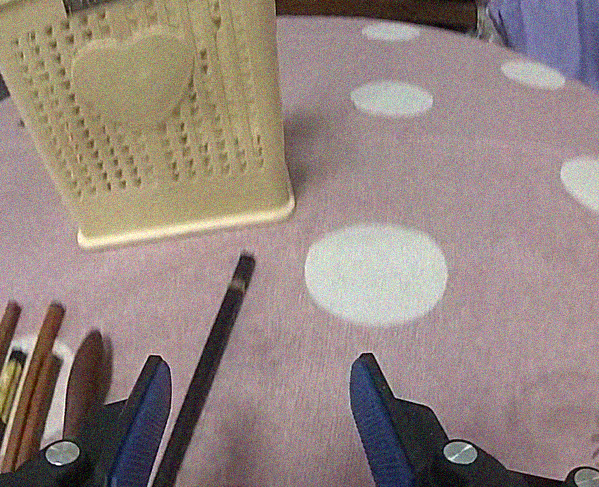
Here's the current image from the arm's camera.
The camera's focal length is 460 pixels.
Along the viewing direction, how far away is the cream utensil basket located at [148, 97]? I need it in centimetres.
19.5 cm

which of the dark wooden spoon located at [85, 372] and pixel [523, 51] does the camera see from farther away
pixel [523, 51]

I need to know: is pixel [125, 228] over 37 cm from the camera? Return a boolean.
false

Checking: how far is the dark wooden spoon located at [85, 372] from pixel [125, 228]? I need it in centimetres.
9.9 cm

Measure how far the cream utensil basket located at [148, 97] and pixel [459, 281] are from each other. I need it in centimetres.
17.1 cm

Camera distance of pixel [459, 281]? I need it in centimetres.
21.5 cm

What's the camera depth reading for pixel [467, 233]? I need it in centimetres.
23.9 cm

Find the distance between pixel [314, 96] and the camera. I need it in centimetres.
37.6 cm

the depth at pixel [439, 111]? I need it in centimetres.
34.6 cm

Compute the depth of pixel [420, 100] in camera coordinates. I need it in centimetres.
36.0 cm

